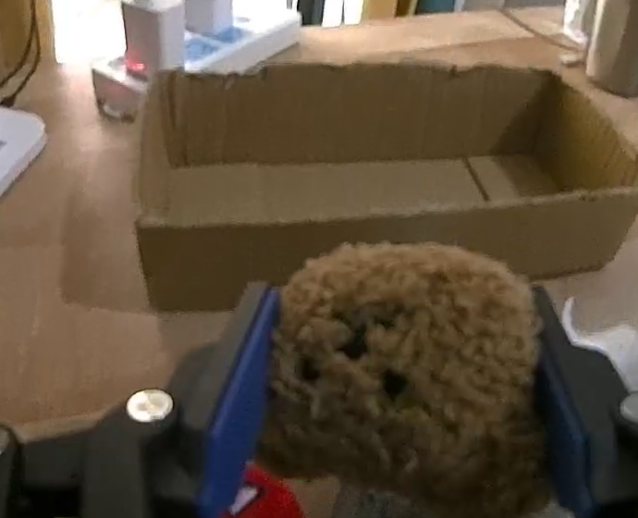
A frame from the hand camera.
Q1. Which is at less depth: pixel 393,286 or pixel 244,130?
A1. pixel 393,286

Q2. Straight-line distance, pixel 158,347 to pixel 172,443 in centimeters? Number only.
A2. 19.2

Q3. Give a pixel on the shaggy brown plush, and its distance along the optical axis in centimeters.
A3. 400,378, 9.8 cm

